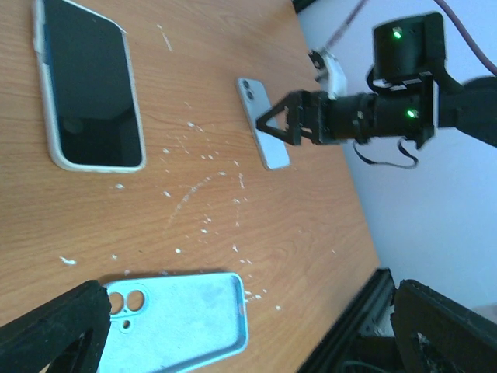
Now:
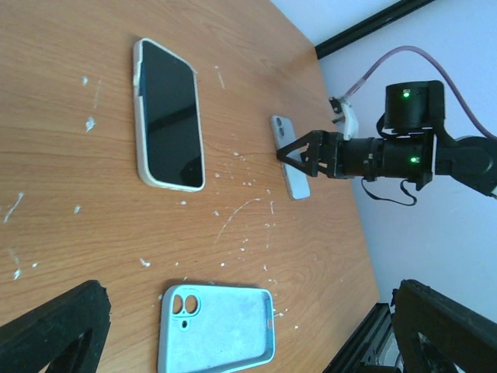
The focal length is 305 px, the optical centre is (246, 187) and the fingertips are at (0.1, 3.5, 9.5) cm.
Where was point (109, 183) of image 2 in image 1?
[9, 172]
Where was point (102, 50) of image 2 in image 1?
out of view
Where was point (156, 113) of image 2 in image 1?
[72, 83]
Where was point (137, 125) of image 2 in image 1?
[43, 100]
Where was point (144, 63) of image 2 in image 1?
[49, 24]
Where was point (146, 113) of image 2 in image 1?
[55, 84]
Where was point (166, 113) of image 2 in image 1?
[86, 83]
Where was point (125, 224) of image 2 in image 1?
[35, 218]
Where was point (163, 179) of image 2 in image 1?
[84, 161]
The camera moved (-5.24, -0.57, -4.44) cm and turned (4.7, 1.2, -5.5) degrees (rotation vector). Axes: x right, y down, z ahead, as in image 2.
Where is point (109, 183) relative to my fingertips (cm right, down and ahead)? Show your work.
Same point in image 1: (9, 172)
Lens distortion: small
Corrected for the turn = (9, 172) rotated by (-4.7, -1.2, 5.5) degrees = (1, 174)
Disparity in x = 1 - 109 = -108 px
Pixels from centre = 1 - 246 = -245 px
Depth = (focal length * move right - pixels from centre * move ahead) / disparity = (305 * (-5.24) - (-245) * (-4.44)) / (-108) = (-1598.2 - 1087.8) / (-108) = -2686 / (-108) = 24.9 cm
Right of the camera = (x - centre x) * depth / focal length = (109 - 246) * 24.9 / 305 = -11.2 cm
Down from the camera = (y - centre y) * depth / focal length = (183 - 187) * 24.9 / 305 = -0.3 cm
Offset = (right, down, depth) - fingertips = (-11.2, -0.3, 24.9) - (0.1, 3.5, 9.5) = (-11.3, -3.8, 15.4) cm
Between the fingers? no
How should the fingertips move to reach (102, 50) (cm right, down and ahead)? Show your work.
Same point in image 1: out of view, so can't triangulate
Depth by eye ~ 26.9 cm
Right of the camera ~ -12.9 cm
Down from the camera ~ -12.2 cm
Offset = (right, down, depth) - fingertips = (-12.9, -12.2, 26.9) - (0.1, 3.5, 9.5) = (-13.0, -15.7, 17.4) cm
Between the fingers? no
